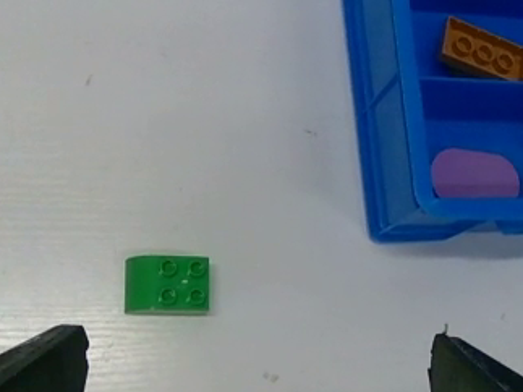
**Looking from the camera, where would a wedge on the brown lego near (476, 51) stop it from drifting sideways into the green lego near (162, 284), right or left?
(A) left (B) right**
A

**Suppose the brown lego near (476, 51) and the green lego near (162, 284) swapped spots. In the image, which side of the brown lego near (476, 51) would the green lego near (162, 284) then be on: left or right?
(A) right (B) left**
A

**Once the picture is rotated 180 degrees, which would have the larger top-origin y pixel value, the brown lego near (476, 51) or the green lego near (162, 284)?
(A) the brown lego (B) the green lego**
A

